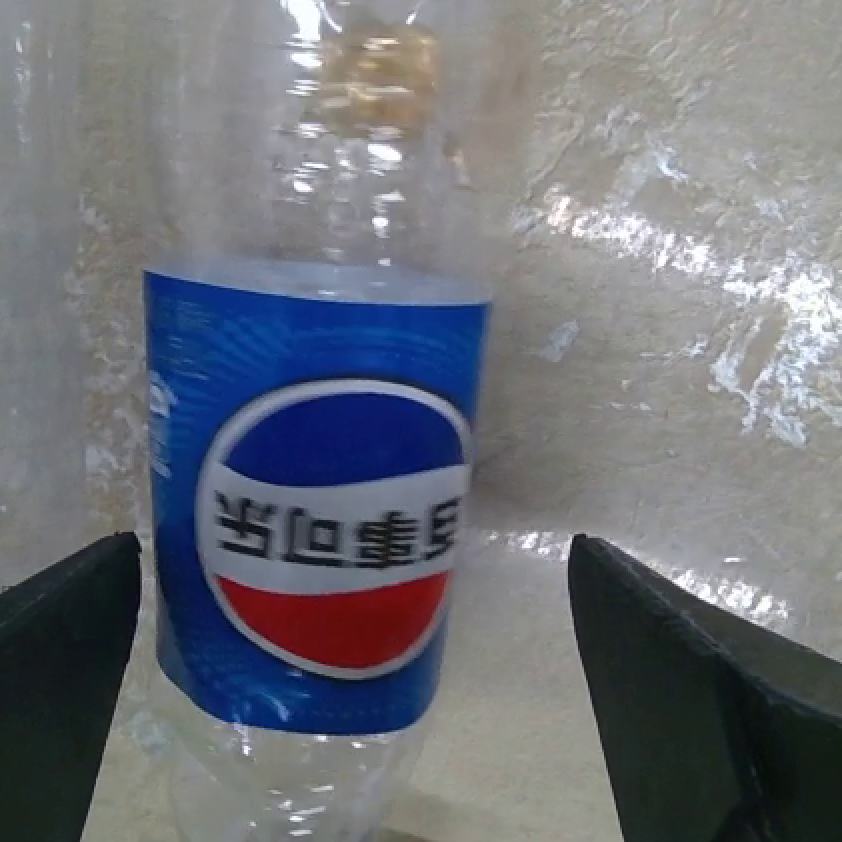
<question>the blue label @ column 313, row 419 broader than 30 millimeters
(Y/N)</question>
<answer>Y</answer>
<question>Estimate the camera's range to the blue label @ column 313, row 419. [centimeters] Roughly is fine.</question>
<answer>12 centimeters</answer>
